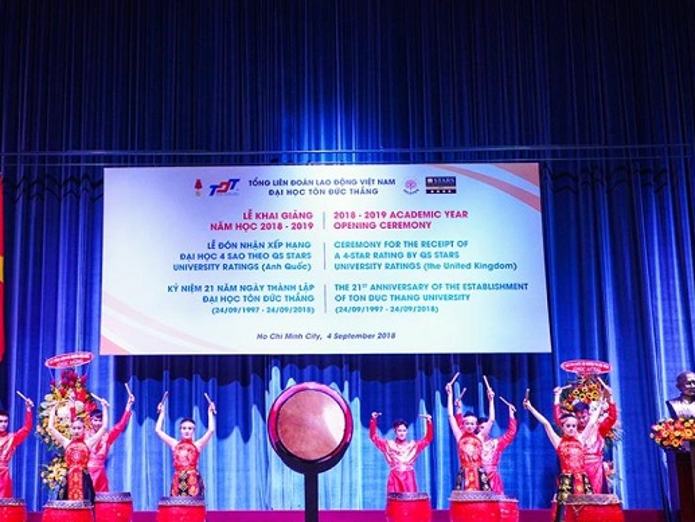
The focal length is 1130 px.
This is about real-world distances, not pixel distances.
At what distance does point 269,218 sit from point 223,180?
0.52 m

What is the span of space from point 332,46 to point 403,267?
7.30ft

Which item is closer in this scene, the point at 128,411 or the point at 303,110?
the point at 128,411

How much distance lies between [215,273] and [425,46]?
2.86 metres

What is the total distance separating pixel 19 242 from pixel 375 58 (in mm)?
3598

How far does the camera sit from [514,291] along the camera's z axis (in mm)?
9458

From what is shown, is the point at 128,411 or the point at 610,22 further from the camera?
the point at 610,22

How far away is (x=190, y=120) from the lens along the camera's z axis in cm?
1004

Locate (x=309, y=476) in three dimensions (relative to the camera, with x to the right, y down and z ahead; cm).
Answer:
(-26, 146, 776)

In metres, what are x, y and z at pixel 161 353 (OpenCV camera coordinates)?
(-1.55, 0.77, 9.37)

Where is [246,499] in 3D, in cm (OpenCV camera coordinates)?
(-85, 199, 954)

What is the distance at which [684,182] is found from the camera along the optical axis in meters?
10.0

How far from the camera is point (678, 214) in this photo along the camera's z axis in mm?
9987

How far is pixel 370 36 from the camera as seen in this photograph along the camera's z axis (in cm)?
1023

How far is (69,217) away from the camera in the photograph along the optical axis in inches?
390

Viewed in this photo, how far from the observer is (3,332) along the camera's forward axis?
31.3 ft

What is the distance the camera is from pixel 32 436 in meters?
9.54

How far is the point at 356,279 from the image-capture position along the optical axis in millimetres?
9436

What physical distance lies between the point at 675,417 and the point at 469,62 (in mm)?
3605

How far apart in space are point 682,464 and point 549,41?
12.7ft
